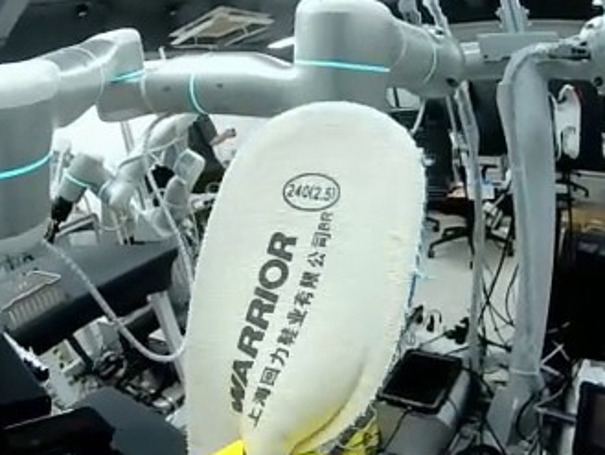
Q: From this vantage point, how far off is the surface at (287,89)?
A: 45.7 cm
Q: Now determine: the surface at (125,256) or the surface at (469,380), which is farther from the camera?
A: the surface at (125,256)
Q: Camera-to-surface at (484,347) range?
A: 114.7 cm
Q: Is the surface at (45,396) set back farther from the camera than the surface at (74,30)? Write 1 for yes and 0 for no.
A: 0
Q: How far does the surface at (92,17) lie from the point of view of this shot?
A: 387.2 cm
